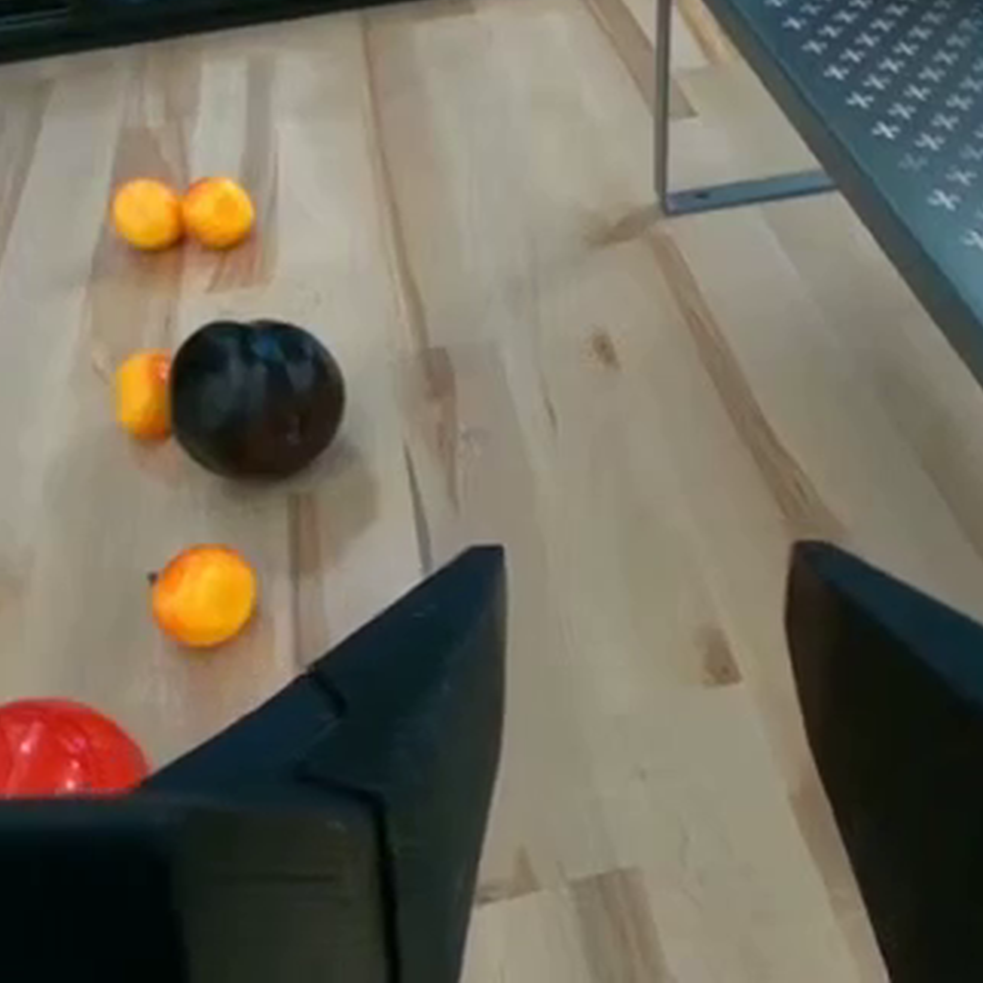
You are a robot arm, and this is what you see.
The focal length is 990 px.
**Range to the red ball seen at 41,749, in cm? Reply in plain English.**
Measured from the camera, the red ball seen at 41,749 is 24.7 cm away.

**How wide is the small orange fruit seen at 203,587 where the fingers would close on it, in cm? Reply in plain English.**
For the small orange fruit seen at 203,587, the width is 3.0 cm.

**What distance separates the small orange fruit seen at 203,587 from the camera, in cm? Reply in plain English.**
Seen from the camera, the small orange fruit seen at 203,587 lies at a depth of 30.3 cm.

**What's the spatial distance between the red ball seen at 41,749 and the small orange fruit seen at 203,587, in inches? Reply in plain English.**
Measured point to point, the red ball seen at 41,749 and the small orange fruit seen at 203,587 are 2.6 in apart.

